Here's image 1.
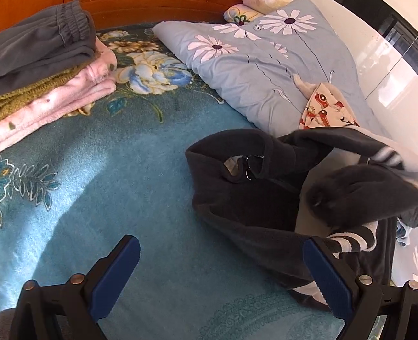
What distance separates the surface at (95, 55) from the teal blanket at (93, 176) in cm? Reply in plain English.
The distance is about 21.7 centimetres.
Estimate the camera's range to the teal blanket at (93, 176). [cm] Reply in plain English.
24.5 centimetres or so.
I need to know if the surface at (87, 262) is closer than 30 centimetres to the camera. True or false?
true
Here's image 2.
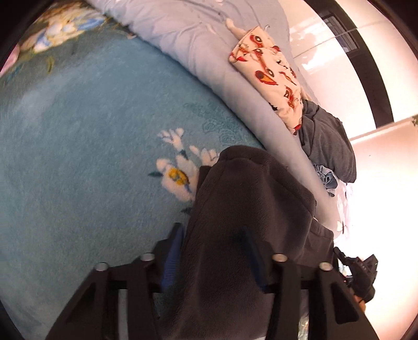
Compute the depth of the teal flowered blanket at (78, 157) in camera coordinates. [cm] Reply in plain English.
Close to 11.2 centimetres.
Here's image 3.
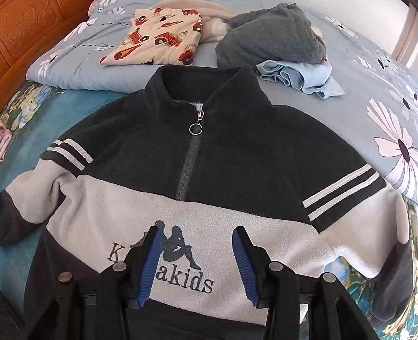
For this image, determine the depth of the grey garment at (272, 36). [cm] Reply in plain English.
The grey garment at (272, 36) sits about 22.0 centimetres away.
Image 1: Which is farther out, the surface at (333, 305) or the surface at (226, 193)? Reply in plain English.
My answer is the surface at (226, 193).
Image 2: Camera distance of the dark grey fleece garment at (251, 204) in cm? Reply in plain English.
About 12.9 centimetres.
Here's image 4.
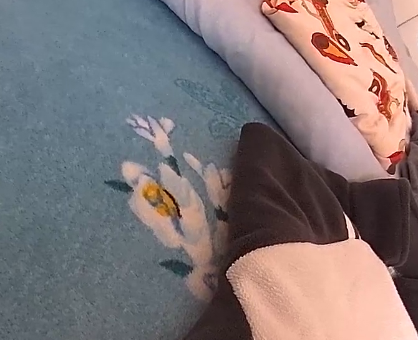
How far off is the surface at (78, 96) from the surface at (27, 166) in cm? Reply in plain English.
roughly 6.0 centimetres
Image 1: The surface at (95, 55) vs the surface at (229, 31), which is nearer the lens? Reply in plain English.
The surface at (95, 55) is in front.
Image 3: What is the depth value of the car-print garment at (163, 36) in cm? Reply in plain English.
Depth: 30.3 centimetres.
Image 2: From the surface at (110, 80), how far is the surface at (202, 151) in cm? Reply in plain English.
They're about 15.8 centimetres apart.
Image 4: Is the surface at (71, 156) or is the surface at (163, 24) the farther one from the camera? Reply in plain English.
the surface at (163, 24)
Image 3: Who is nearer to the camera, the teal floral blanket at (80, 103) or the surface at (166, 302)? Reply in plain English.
Closer: the surface at (166, 302)
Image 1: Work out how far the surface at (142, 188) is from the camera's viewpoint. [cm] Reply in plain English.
26.2 centimetres.
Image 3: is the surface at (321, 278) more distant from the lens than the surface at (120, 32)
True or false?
false
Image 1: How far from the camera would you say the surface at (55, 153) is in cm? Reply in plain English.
Maybe 23.8 centimetres.
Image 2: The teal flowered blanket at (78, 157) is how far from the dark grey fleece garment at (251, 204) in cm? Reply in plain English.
It comes to 16.6 centimetres.
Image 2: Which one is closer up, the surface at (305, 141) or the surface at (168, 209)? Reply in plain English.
The surface at (168, 209) is in front.
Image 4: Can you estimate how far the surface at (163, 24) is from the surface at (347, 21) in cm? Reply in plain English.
They're about 23.0 centimetres apart.
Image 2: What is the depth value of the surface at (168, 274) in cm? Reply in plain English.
I'd say 7.2 centimetres.
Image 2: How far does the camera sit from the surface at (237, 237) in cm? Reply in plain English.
I'd estimate 12.0 centimetres.
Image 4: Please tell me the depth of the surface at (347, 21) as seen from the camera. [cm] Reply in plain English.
I'd estimate 41.0 centimetres.
